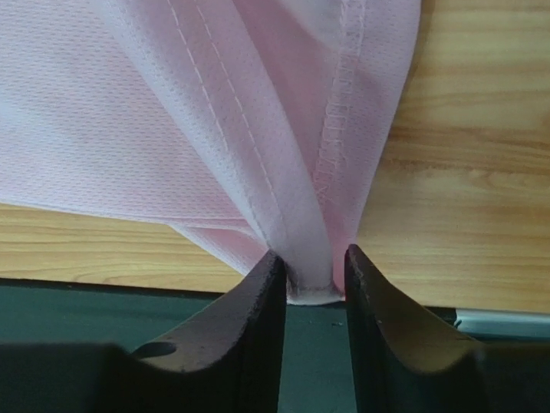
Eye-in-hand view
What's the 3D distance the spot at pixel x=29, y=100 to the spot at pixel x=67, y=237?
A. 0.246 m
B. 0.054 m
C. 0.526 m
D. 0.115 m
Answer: B
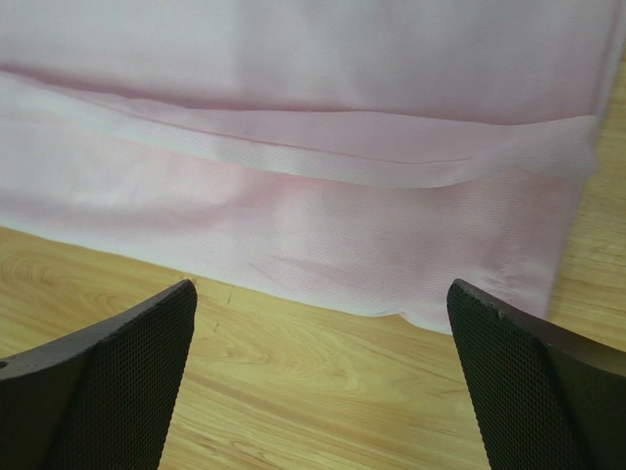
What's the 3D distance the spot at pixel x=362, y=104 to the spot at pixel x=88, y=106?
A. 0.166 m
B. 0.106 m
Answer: A
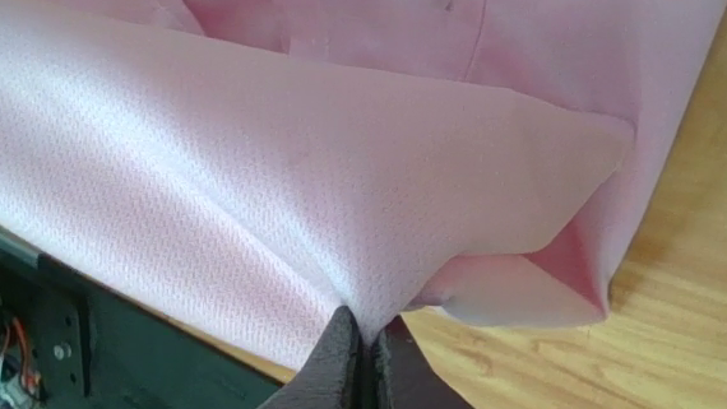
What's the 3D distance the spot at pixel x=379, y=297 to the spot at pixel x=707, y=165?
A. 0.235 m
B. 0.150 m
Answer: B
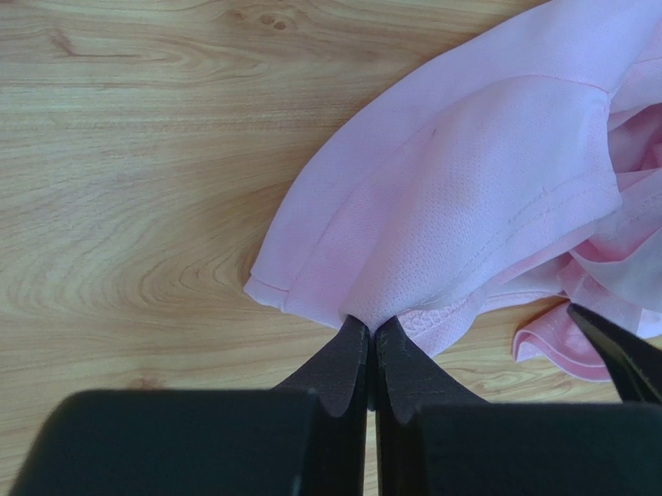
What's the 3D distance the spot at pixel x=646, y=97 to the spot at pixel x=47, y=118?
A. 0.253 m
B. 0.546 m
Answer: A
